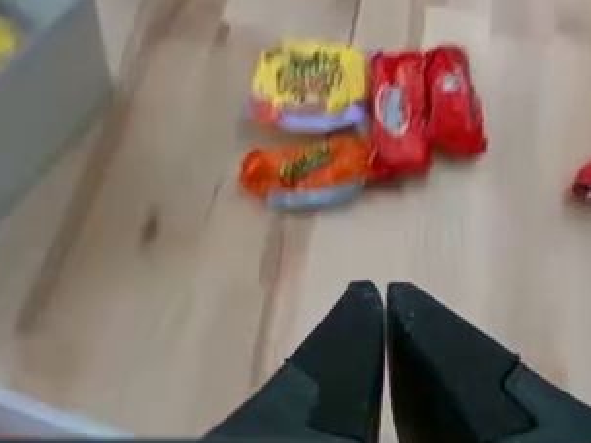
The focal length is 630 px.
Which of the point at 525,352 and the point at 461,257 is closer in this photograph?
the point at 525,352

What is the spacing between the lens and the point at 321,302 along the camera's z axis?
313 millimetres

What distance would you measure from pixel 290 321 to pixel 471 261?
0.321 feet

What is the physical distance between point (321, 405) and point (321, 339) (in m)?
0.017

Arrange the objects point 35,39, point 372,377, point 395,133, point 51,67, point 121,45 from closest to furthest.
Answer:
1. point 372,377
2. point 35,39
3. point 51,67
4. point 395,133
5. point 121,45

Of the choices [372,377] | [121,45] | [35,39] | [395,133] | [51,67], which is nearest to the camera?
[372,377]

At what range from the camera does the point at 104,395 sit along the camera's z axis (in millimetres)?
293

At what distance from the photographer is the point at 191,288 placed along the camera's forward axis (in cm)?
31.8

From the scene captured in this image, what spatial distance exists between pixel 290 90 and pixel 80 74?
11.4cm

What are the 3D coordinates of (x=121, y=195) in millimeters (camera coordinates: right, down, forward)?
(-93, -14, 344)

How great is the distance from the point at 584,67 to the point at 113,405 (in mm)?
334

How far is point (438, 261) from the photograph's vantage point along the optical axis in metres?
0.322

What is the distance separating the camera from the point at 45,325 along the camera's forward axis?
1.015ft

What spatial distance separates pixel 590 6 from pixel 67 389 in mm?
395

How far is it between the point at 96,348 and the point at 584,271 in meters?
0.245

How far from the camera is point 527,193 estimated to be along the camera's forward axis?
13.43 inches

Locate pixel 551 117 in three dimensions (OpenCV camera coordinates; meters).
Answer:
(0.153, -0.062, 0.366)

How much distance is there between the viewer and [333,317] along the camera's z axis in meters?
0.090

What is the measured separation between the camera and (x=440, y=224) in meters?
0.332

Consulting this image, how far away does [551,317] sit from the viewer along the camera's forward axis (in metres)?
0.306

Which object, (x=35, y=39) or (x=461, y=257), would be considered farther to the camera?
(x=461, y=257)

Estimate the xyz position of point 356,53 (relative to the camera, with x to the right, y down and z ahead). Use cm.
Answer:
(3.8, -10.3, 38.0)

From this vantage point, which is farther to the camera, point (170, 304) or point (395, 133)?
point (395, 133)
